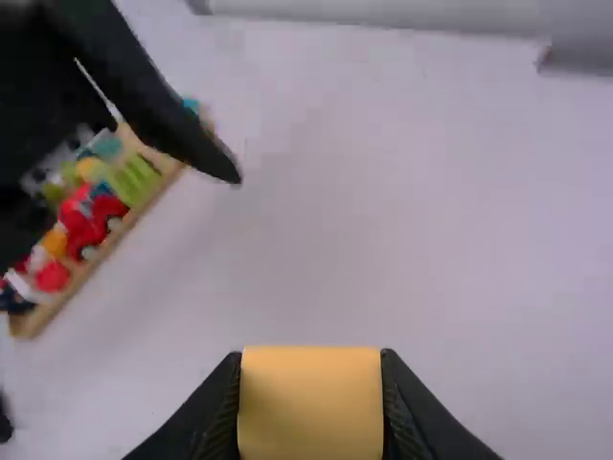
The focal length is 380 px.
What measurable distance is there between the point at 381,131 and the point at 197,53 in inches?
18.97

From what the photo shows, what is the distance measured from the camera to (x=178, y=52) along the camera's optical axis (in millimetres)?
727

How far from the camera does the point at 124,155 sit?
0.583 m

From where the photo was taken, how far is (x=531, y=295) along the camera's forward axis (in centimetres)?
21.8

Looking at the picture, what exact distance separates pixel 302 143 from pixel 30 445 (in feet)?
1.352

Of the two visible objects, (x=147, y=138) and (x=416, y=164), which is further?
(x=416, y=164)

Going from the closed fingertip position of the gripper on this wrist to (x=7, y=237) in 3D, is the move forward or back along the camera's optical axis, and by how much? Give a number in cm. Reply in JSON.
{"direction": "forward", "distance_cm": 5.1}

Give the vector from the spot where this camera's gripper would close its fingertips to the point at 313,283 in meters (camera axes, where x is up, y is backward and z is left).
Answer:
(-0.004, -0.204, -0.004)

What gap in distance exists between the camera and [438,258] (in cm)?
25.8

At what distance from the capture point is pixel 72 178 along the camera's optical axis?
559 mm

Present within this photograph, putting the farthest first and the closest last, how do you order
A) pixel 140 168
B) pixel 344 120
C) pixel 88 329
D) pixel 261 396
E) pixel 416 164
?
pixel 140 168, pixel 88 329, pixel 344 120, pixel 416 164, pixel 261 396

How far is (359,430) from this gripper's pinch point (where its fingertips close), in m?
0.021

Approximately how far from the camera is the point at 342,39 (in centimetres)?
45.7

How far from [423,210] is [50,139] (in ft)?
0.765

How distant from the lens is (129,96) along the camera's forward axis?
0.117 metres

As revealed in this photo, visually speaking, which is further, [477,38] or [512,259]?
[477,38]

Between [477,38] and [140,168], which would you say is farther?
[140,168]

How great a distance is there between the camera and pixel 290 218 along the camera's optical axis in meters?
0.348

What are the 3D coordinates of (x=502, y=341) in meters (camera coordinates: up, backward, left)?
(-0.061, -0.214, -0.112)

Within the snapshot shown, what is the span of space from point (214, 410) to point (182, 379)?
284mm

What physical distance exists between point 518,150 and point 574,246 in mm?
83

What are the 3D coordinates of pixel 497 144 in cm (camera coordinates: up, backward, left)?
(6.7, -27.9, -14.2)

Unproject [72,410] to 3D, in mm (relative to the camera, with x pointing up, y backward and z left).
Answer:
(-175, -369, 233)

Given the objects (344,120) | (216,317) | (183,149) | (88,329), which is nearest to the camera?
(183,149)

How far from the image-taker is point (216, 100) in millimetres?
543

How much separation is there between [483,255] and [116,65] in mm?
226

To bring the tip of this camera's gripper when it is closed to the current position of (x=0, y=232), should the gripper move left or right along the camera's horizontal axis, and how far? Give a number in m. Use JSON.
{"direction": "left", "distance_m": 0.119}
